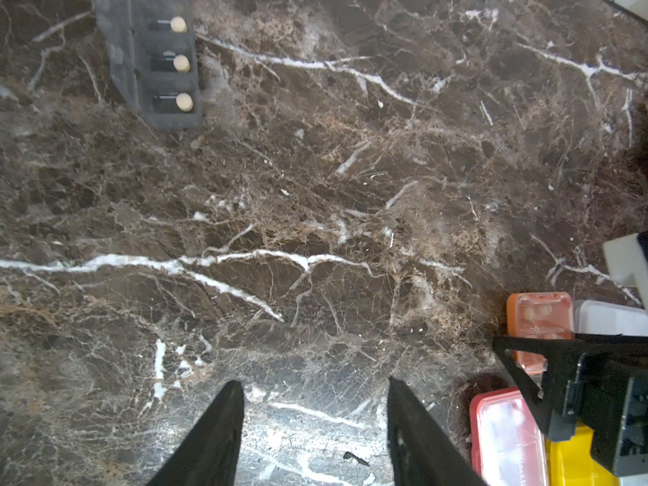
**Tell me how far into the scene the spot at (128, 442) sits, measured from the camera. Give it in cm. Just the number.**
18.4

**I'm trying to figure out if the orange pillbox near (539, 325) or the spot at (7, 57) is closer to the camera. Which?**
spot at (7, 57)

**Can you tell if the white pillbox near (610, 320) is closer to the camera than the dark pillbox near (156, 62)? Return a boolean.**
false

